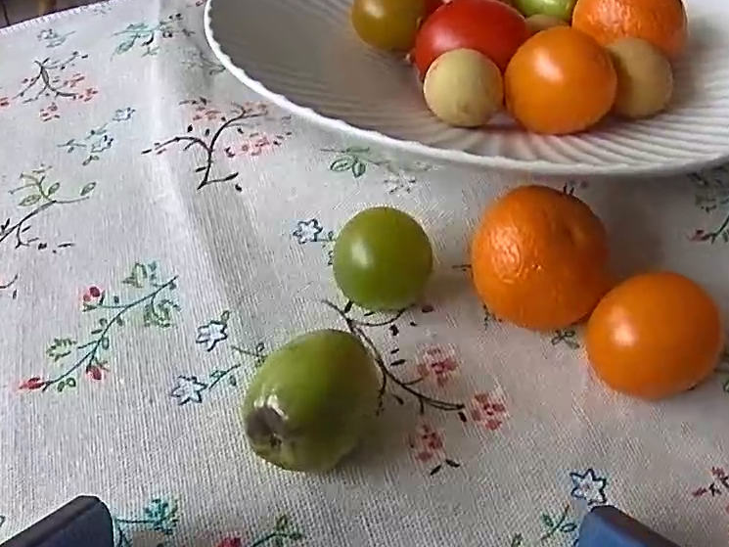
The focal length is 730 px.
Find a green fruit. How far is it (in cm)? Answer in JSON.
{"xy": [310, 401], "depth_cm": 14.9}
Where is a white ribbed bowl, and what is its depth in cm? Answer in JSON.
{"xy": [278, 17], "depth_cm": 24.0}
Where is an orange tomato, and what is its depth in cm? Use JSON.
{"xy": [653, 339], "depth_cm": 15.5}
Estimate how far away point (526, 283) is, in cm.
16.8
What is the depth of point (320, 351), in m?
0.16
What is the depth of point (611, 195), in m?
0.21
